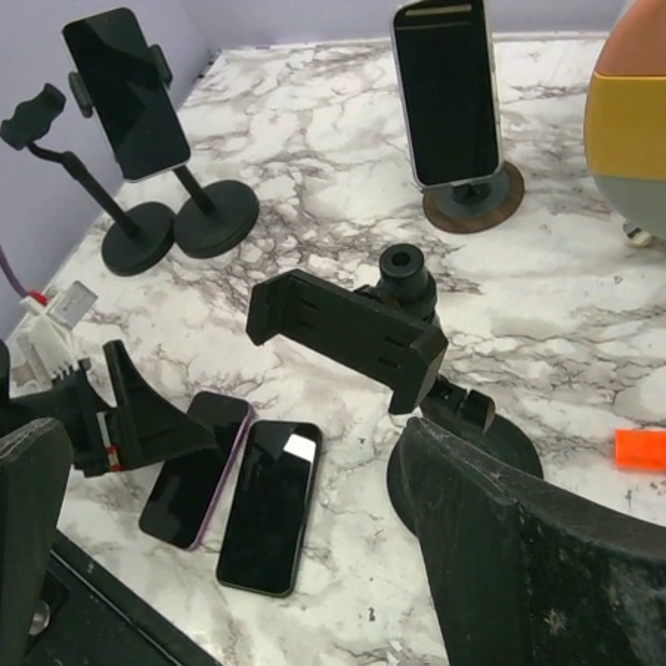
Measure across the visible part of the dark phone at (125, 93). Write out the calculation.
Physical size ≈ 6.7 cm
Endpoints: (95, 107), (161, 78)
Apparent size = √((161 - 95)² + (107 - 78)²) = 72 px
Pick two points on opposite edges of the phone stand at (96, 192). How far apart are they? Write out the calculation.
Physical size ≈ 22.8 cm
Endpoints: (16, 107), (159, 260)
Apparent size = √((159 - 16)² + (260 - 107)²) = 209 px
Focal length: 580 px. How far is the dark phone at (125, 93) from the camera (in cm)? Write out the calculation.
Depth = focal length × physical size / apparent size = 580 × 6.7 / 72 = 54.0 cm
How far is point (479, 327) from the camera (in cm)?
49.6
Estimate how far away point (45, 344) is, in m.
0.478
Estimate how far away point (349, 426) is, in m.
0.504
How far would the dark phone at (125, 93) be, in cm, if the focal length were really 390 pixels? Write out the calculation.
Depth = focal length × physical size / apparent size = 390 × 6.7 / 72 = 36.3 cm
